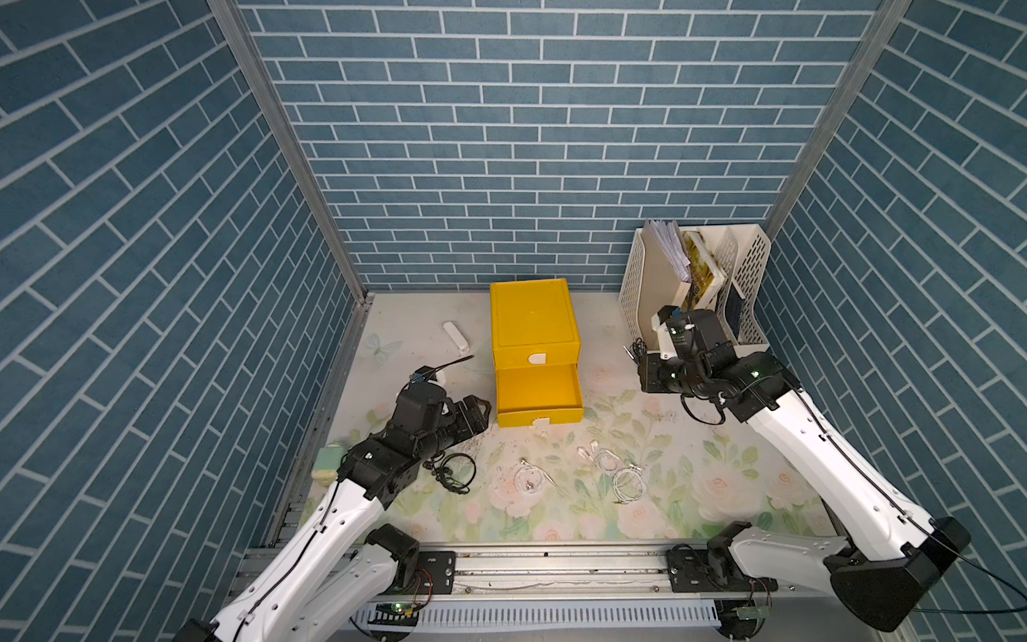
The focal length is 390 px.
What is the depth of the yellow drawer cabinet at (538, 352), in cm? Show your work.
Physical size ≈ 33.2 cm
Endpoints: (532, 281), (543, 424)
Size in the image = sqrt((543 - 532)^2 + (424 - 281)^2) = 143 px
Depth = focal length * physical size / size in the image = 390 * 33.2 / 143 = 90.5 cm
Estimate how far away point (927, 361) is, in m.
0.666
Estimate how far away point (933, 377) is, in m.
0.656
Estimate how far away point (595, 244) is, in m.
1.140
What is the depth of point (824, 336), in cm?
90.2
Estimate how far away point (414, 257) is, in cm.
117.8
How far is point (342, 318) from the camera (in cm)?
117.4
